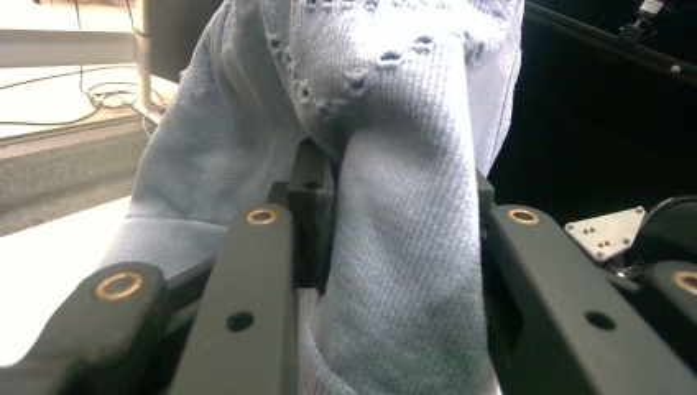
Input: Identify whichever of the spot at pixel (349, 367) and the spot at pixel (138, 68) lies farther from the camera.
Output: the spot at pixel (138, 68)
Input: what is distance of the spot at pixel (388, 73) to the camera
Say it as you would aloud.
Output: seven centimetres
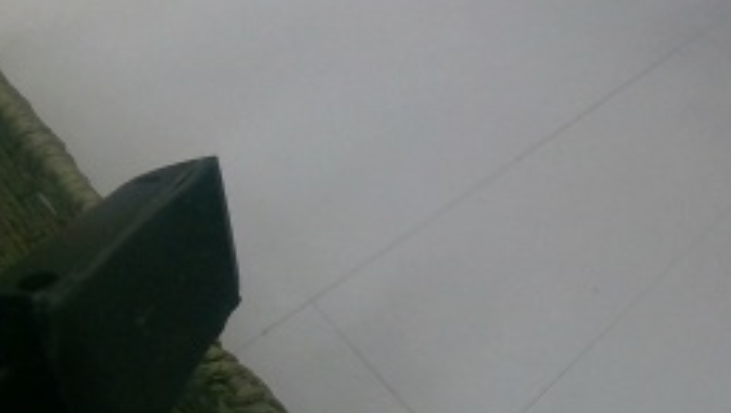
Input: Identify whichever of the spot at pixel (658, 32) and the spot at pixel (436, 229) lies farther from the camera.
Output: the spot at pixel (658, 32)
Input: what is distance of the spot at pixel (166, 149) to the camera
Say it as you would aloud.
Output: thirty-two centimetres
